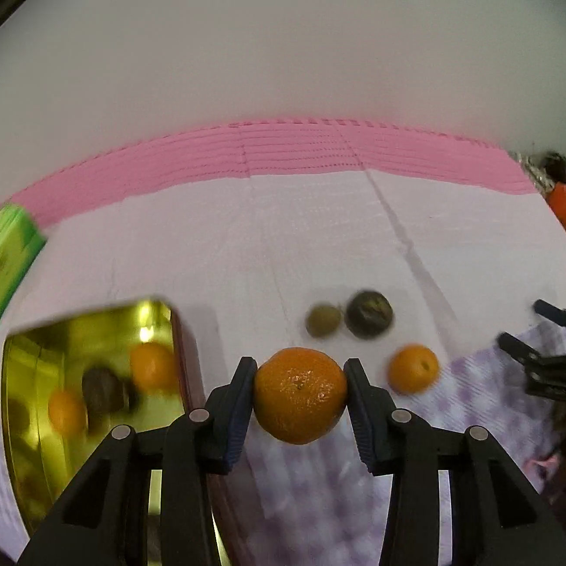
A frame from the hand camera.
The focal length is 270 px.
Operator: If someone wrongly assumed the orange at x=300, y=394 and the green fruit at x=323, y=321 were equally far from the camera, would they underestimate or overestimate how big the orange at x=300, y=394 is compared with the green fruit at x=323, y=321?
Robot: overestimate
Operator: To drag the dark fruit at x=370, y=315 toward the centre of the photo, which way should it be pulled, right or left?
Robot: left
